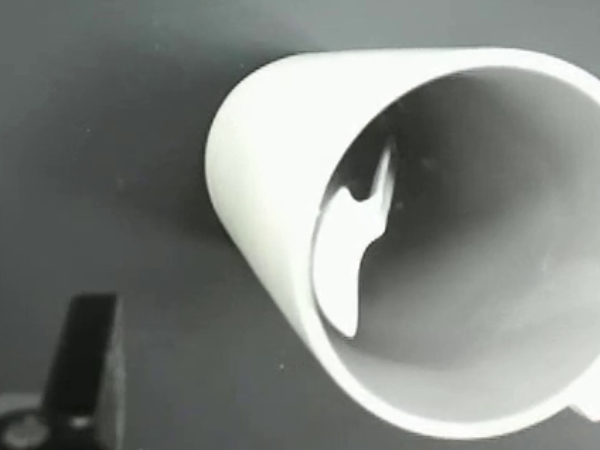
What is the depth value of the surface at 286,186 in cm?
Answer: 22.7 centimetres
Please give distance of the surface at 72,64 from the surface at 428,211. Report lengths in cm.
Answer: 12.3 centimetres
Estimate how far from the lens the surface at 72,64 is. Report lengths in cm.
Answer: 31.5 centimetres
How much distance separates the camera from the surface at 47,319 in cm?
Answer: 33.0 centimetres
At what distance from the camera does the surface at 428,211 appear in cm?
Answer: 34.2 centimetres
how far away is the surface at 387,96 from the camera in this shot
Report lengths in cm.
Answer: 21.5 centimetres
